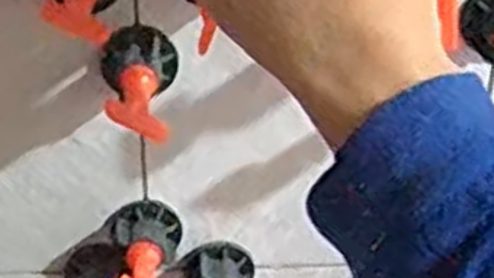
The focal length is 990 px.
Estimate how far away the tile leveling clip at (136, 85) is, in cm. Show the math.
Endpoints: (141, 24), (142, 138)
Physical span ~ 4.5 cm
Span in the image = sqrt((142 - 141)**2 + (138 - 24)**2) = 114 px
Distance = focal length * physical span / span in the image = 990 * 4.5 / 114 = 39.1 cm
